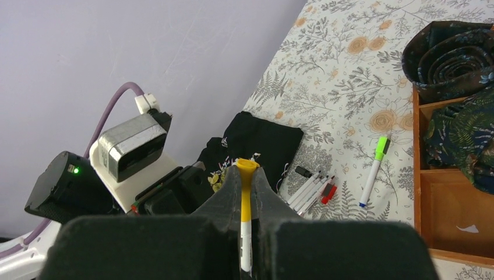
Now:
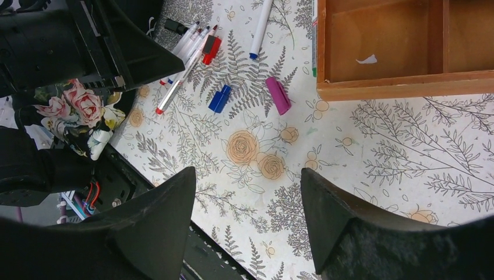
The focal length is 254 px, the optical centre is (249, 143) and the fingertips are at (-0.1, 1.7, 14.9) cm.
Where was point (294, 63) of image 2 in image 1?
[397, 217]
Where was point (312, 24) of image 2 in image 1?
[413, 189]
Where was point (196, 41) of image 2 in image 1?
[317, 184]
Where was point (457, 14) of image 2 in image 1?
out of view
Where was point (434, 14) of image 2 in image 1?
out of view
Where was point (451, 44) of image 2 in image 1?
out of view
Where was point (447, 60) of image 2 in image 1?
out of view
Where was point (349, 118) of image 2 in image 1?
[454, 278]
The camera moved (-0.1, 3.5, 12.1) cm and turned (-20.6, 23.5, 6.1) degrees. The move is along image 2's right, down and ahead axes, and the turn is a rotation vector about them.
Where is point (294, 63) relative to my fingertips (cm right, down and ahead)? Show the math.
In image 1: (397, 217)
Lens distortion: small
Without the rotation = (397, 217) rotated by (20.6, -23.5, -6.1) degrees = (278, 111)
Disparity in y = 111 - 63 = 48 px
Pixels from centre = 111 - 143 = -32 px
Depth = (focal length * move down - pixels from centre * move ahead) / disparity = (254 * 3.5 - (-32) * 12.1) / 48 = (889 - (-387.2)) / 48 = 1276.2 / 48 = 26.6 cm
Right of the camera = (x - centre x) * depth / focal length = (294 - 249) * 26.6 / 254 = 4.7 cm
Down from the camera = (y - centre y) * depth / focal length = (63 - 143) * 26.6 / 254 = -8.4 cm
Offset = (right, down, depth) - fingertips = (4.7, -8.4, 26.6) - (-0.1, 1.7, 14.9) = (4.8, -10.1, 11.7) cm
Between the fingers? no
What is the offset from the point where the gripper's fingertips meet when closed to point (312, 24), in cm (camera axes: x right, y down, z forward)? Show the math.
In image 1: (413, 189)
Lens distortion: small
Without the rotation = (413, 189) rotated by (20.6, -23.5, -6.1) degrees = (290, 85)
Disparity in y = 85 - 24 = 61 px
Pixels from centre = 85 - 143 = -58 px
Depth = (focal length * move down - pixels from centre * move ahead) / disparity = (254 * 3.5 - (-58) * 12.1) / 61 = (889 - (-701.8)) / 61 = 1590.8 / 61 = 26.1 cm
Right of the camera = (x - centre x) * depth / focal length = (312 - 249) * 26.1 / 254 = 6.5 cm
Down from the camera = (y - centre y) * depth / focal length = (24 - 143) * 26.1 / 254 = -12.2 cm
Offset = (right, down, depth) - fingertips = (6.5, -12.2, 26.1) - (-0.1, 1.7, 14.9) = (6.6, -13.9, 11.2) cm
Between the fingers? no
